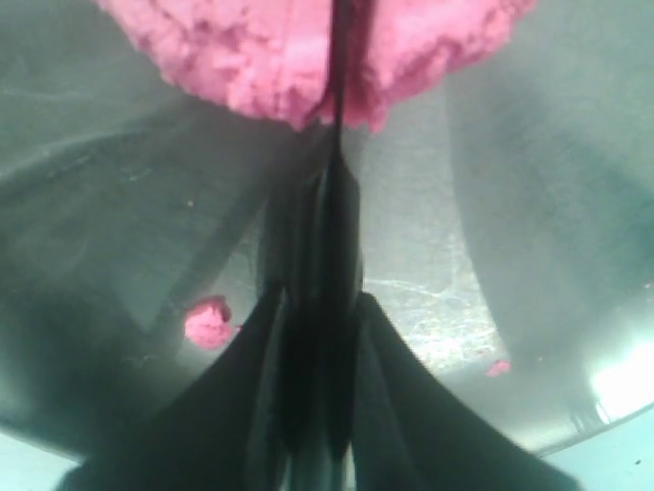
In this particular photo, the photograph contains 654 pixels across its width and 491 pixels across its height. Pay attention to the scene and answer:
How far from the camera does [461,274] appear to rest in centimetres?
12.3

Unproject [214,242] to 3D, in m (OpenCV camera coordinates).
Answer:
(-0.024, 0.004, 0.109)

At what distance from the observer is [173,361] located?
0.12m

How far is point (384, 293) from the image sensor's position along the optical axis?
12.1cm

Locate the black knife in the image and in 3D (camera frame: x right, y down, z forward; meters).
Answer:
(337, 205), at (0.002, -0.004, 0.105)

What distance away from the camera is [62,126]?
9.5 centimetres

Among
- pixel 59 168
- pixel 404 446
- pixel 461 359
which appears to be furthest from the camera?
pixel 461 359

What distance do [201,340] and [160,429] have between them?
0.05 meters

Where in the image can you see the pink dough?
(246, 46)

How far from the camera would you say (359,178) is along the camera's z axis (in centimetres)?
10.8

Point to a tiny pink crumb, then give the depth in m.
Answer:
(209,322), 0.116 m

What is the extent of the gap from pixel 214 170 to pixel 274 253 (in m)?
0.02

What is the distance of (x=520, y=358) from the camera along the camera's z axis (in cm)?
13.6

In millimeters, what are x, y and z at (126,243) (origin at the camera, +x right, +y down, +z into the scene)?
(-42, 5, 106)

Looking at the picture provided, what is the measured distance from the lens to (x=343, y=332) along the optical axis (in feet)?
0.35

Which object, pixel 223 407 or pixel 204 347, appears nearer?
pixel 223 407

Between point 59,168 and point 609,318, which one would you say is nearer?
point 59,168

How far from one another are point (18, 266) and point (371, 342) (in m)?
0.07

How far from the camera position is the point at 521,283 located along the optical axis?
12.6 cm
